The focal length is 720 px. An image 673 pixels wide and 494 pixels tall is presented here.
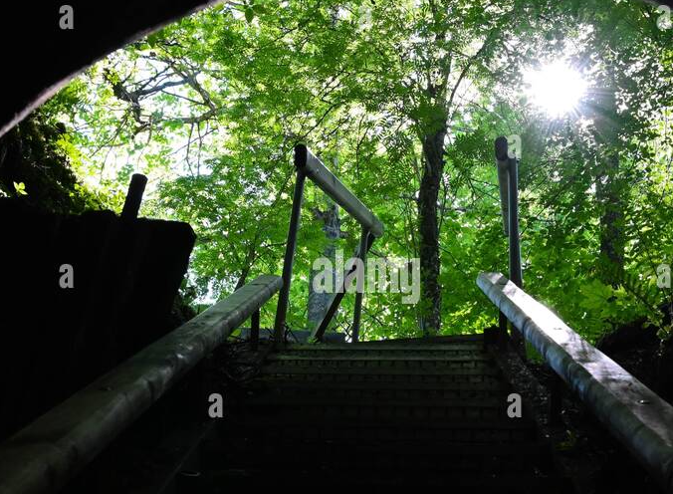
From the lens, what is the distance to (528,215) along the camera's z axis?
48.5 feet

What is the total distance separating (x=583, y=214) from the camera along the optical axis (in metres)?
10.3

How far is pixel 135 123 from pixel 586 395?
1330cm

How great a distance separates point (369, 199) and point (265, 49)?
4.01 m

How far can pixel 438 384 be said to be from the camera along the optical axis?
5.45 m

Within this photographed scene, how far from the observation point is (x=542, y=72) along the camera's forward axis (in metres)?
9.13

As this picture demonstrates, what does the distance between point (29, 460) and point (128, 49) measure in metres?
11.3

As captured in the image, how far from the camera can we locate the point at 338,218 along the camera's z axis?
16.7m

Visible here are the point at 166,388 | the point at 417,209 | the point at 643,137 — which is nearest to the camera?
the point at 166,388

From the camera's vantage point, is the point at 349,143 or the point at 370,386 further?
the point at 349,143

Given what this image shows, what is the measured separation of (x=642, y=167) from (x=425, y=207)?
15.0 ft

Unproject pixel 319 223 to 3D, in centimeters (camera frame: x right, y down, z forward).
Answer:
(-38, -50, 1641)

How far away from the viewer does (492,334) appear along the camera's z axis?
21.7 feet

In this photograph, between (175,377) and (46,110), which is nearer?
(175,377)

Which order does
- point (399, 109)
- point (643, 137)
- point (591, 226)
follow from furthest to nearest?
point (399, 109) > point (591, 226) > point (643, 137)

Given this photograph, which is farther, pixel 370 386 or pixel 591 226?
pixel 591 226

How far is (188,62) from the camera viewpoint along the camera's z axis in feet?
50.9

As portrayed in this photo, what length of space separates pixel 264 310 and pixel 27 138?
14.9 metres

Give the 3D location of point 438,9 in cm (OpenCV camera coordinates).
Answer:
(166, -379, 1209)

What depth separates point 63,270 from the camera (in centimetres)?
296

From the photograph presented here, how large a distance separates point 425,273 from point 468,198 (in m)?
7.00

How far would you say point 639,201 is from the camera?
409 inches

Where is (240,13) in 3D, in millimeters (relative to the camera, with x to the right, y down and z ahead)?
(-1822, -4419, 14508)
